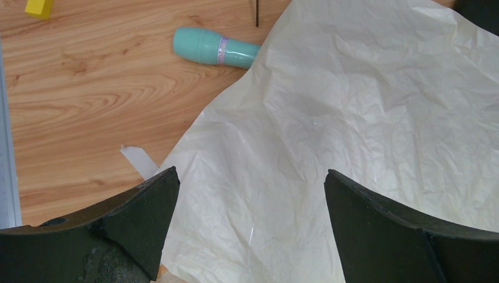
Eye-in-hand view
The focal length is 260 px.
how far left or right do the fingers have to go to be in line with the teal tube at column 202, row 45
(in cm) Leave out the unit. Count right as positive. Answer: -6.7
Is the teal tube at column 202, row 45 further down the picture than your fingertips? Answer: no
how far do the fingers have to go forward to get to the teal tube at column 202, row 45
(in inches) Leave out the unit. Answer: 8.8
